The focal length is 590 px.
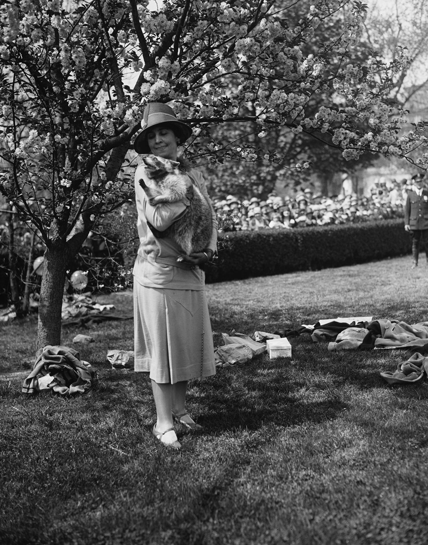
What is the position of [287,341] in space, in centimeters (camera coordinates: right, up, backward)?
(72, -68, -581)

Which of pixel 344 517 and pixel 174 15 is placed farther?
pixel 174 15

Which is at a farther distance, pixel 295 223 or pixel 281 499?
pixel 295 223

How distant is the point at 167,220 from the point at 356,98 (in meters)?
2.86

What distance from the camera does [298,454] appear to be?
3.36 metres

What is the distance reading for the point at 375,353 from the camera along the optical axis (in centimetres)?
545

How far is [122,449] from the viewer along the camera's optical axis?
3.71 meters

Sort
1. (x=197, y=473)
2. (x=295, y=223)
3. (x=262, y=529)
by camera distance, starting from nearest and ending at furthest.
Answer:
1. (x=262, y=529)
2. (x=197, y=473)
3. (x=295, y=223)

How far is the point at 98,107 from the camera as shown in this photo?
5.11 m

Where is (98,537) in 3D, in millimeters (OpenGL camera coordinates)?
(-514, -1179, -2633)

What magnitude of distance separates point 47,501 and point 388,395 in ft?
8.15

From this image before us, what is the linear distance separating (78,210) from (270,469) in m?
2.96

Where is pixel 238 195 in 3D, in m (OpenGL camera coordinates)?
(1.08, 3.44, -26.58)

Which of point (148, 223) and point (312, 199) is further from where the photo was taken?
point (312, 199)

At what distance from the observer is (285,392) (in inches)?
181

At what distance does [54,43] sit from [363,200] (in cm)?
1788

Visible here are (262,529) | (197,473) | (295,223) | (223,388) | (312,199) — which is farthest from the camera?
(312,199)

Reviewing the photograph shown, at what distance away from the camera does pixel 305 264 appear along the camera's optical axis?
49.3ft

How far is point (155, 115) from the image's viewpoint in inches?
144

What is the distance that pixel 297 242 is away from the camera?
14812 mm

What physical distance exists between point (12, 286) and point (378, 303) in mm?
5596

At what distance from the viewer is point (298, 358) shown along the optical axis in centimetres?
557

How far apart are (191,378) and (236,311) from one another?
511 cm
